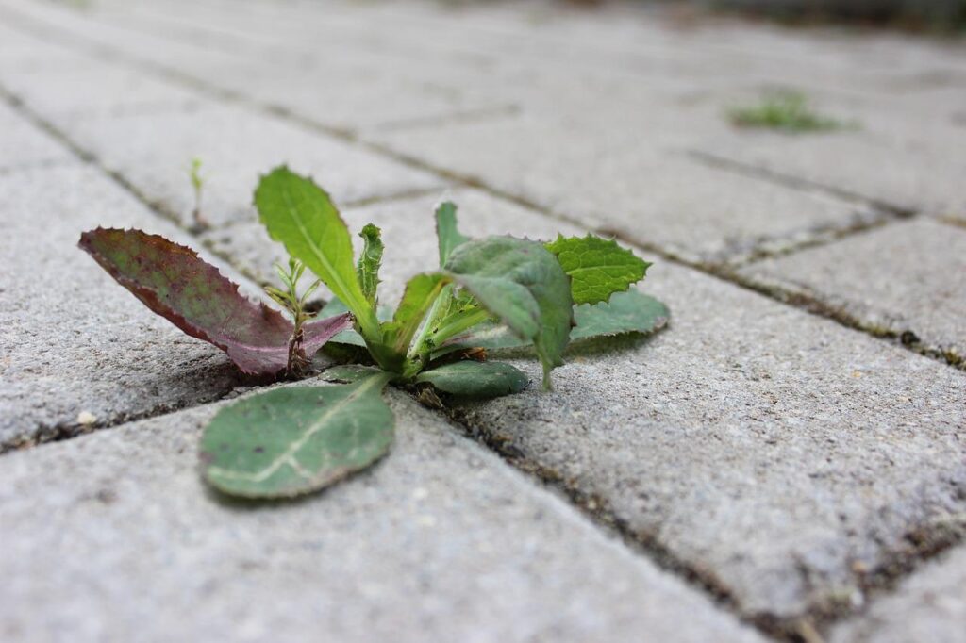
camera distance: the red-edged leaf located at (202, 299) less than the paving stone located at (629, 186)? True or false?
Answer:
true
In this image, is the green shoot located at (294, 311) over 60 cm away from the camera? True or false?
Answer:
false
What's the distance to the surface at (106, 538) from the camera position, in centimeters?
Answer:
~24.8 cm
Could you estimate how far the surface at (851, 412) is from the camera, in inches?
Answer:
~11.9 in
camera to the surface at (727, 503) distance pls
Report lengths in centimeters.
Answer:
~26.4 cm
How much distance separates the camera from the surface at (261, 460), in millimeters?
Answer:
~264 mm
